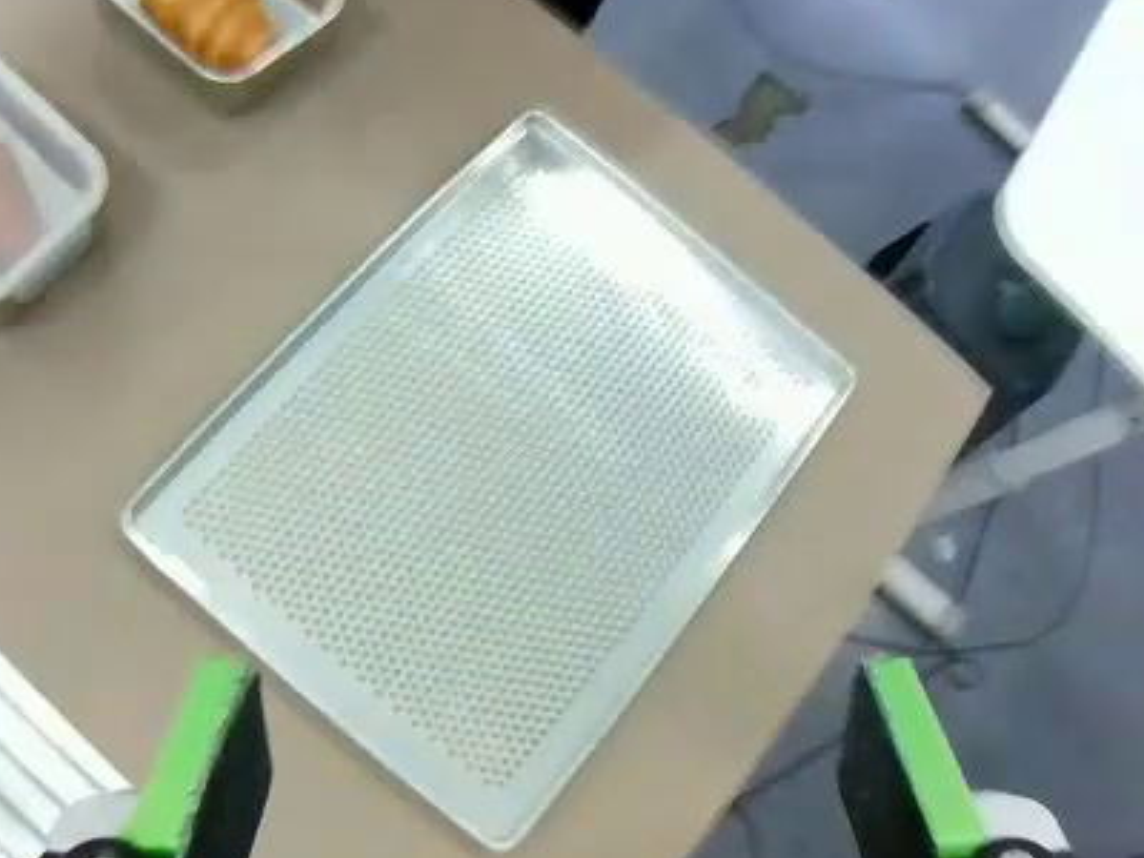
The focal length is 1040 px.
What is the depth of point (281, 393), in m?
0.64
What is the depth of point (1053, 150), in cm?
85.4
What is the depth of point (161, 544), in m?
0.59
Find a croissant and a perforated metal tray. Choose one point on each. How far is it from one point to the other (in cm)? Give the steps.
Croissant: pixel (201, 1), depth: about 65.9 cm
Perforated metal tray: pixel (470, 501), depth: about 64.2 cm
Gap in the image plane: about 39.1 cm
Depth gap = 65.9 - 64.2 = 1.7 cm
Distance = sqrt(gap in the image plane^2 + depth gap^2) = sqrt(39.1^2 + 1.7^2) = 39.1 cm
